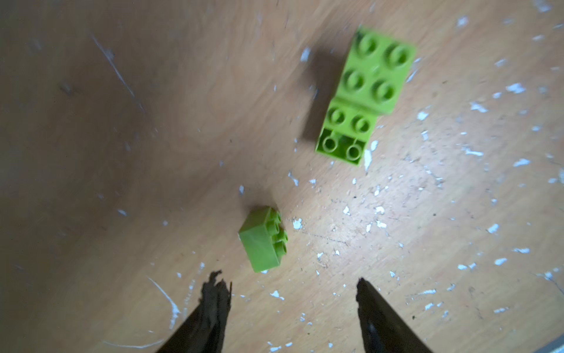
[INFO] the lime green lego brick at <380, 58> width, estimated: 0.03 metres.
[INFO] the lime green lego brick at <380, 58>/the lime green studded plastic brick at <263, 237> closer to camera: The lime green lego brick.
